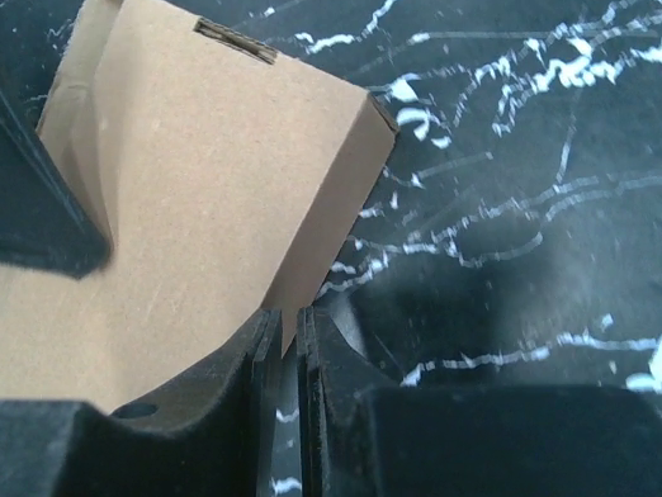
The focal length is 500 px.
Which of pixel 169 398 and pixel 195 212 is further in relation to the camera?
pixel 195 212

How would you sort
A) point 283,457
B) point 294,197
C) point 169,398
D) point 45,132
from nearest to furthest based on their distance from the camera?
1. point 169,398
2. point 294,197
3. point 45,132
4. point 283,457

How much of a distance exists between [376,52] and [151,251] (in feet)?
0.36

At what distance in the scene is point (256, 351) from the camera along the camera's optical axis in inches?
4.27

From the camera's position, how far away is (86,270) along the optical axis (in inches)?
6.10

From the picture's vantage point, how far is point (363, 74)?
0.625ft

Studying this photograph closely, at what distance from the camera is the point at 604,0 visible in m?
0.17

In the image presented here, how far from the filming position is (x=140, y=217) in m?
0.16

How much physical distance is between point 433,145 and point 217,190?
0.268 ft

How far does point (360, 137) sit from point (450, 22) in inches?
2.57

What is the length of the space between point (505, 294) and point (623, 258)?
3.8 centimetres

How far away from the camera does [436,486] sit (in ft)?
0.10

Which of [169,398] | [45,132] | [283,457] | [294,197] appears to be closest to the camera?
[169,398]

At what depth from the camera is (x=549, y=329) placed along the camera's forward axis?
0.17m

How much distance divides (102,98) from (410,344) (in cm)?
13.7

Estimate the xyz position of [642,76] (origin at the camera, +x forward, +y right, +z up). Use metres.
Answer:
(0.162, 0.099, 0.055)

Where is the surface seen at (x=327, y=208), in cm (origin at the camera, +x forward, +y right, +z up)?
(15.5, -0.1, 1.2)

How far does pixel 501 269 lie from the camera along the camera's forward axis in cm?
17.4

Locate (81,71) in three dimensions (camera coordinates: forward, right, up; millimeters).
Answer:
(169, -86, 61)

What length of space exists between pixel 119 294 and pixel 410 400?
0.481ft

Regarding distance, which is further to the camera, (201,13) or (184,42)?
(201,13)

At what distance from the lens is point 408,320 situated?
18.4cm

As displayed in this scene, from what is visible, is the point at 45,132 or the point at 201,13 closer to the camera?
the point at 45,132
